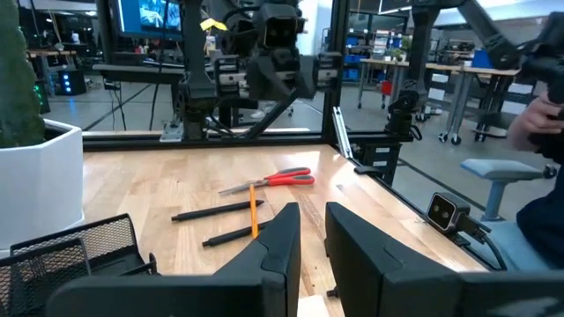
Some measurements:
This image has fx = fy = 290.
How far does the hand have to reach forward to get level with the organizer at [107, 236]? (Unit: cm) Roughly is fine.
18 cm
how far up or down should you move the gripper, in its own frame, to line up on the organizer at [107, 236]? (Unit: cm) Roughly is fine.
14 cm down
Tell me which way, left or right, the TCP should go for the organizer at [107, 236].
left
Along the line the hand is pointing, how far ahead of the fingertips does the pencil at [251, 187] lie? (Unit: cm) Roughly is fine.
35 cm
Do I correct left or right to get aligned with the pencil at [251, 187]?
left
